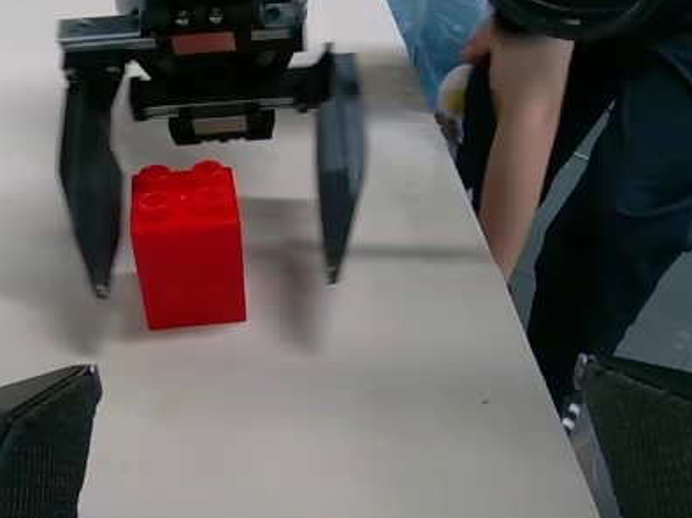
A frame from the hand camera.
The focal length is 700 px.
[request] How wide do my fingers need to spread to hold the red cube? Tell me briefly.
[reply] Approximately 30 mm.
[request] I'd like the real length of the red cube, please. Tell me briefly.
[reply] Best guess, 47 mm.
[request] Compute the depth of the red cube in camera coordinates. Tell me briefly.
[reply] About 195 mm.
